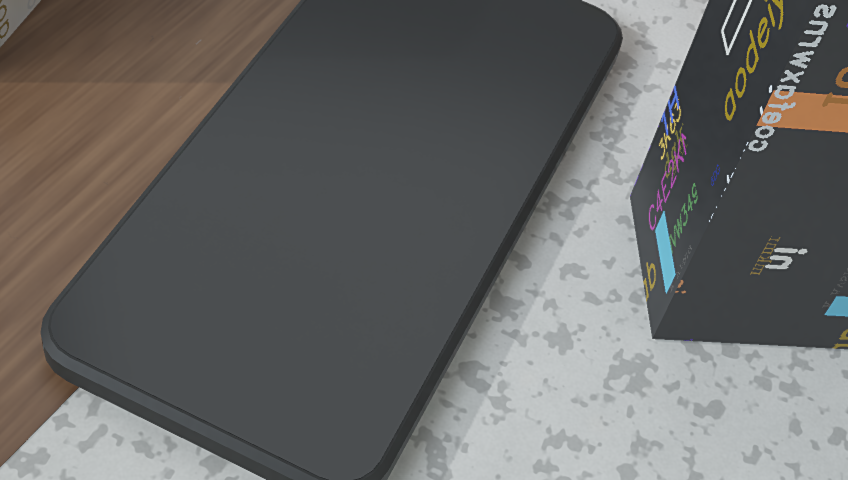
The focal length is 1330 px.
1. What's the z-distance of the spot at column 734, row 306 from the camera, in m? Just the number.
0.270
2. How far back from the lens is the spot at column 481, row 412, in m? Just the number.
0.264
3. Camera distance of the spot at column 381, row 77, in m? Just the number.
0.305
